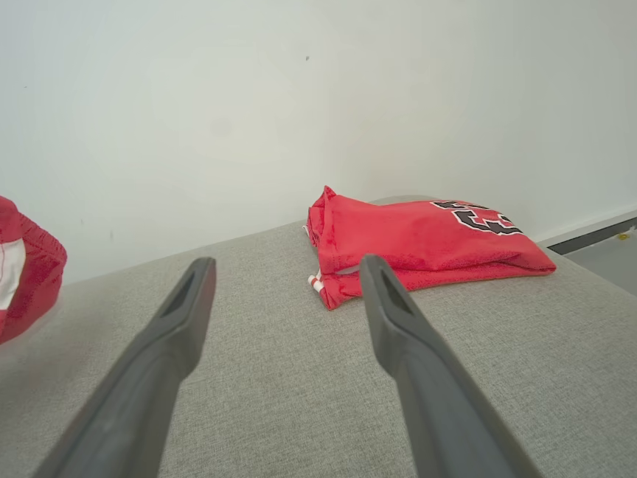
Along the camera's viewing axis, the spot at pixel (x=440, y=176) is 699 mm out.
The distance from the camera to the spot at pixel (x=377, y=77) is 607 mm.
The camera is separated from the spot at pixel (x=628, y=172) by 829 mm.
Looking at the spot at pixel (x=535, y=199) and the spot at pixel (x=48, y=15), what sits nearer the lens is the spot at pixel (x=48, y=15).
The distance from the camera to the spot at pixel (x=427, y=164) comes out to 683 mm.
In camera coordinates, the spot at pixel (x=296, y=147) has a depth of 612 mm.
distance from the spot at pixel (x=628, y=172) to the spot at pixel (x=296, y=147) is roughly 765 mm
